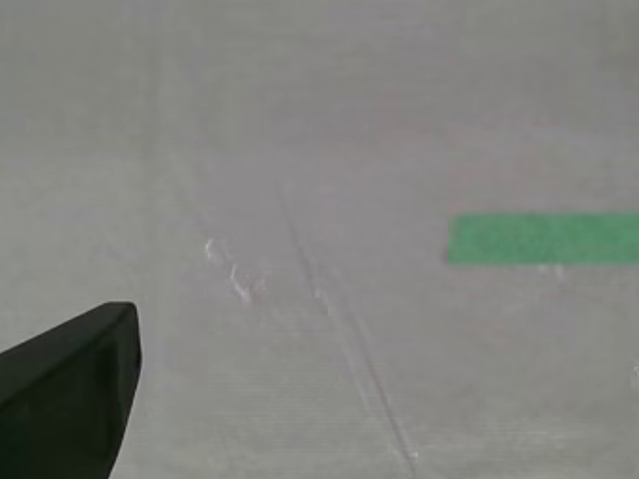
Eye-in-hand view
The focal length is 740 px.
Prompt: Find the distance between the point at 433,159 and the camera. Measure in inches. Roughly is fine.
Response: roughly 11 in

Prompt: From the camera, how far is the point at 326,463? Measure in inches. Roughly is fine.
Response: roughly 10 in

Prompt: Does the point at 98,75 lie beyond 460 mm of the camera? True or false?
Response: false

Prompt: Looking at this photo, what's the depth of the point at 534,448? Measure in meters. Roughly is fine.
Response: roughly 0.26 m

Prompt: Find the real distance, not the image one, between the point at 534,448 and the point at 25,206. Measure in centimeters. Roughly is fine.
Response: roughly 21 cm

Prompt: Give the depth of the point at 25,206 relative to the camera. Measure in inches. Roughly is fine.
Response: roughly 11 in

